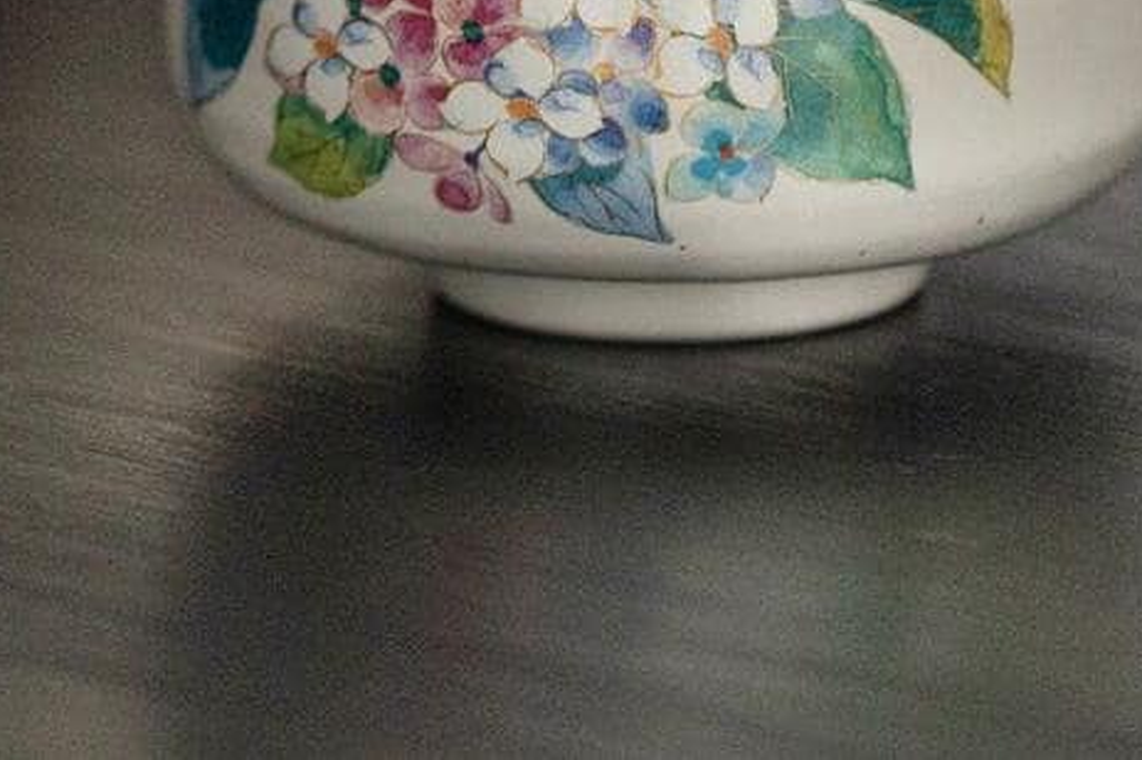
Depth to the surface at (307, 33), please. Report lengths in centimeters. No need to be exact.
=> Roughly 74 cm
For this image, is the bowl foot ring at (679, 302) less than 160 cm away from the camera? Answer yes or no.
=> Yes
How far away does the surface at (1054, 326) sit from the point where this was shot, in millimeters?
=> Roughly 767 mm
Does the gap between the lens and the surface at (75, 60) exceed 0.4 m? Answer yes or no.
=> Yes
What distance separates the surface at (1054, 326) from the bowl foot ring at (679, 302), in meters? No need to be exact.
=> Roughly 0.05 m
